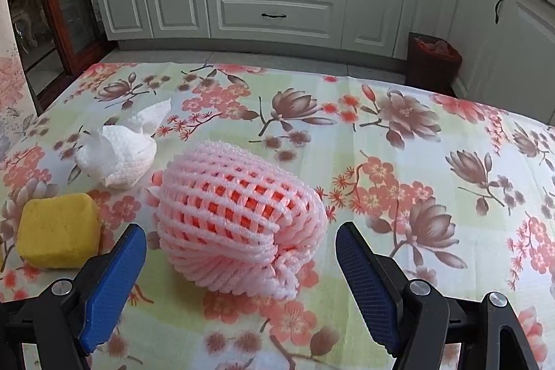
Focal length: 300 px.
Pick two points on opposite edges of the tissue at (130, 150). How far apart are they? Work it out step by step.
Real span ≈ 4.6 cm
Edges: (119, 123), (142, 176)
Apparent span = √((142 - 119)² + (176 - 123)²) = 58 px
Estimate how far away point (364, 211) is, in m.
0.20
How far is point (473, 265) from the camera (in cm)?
15.7
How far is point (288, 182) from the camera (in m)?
0.14
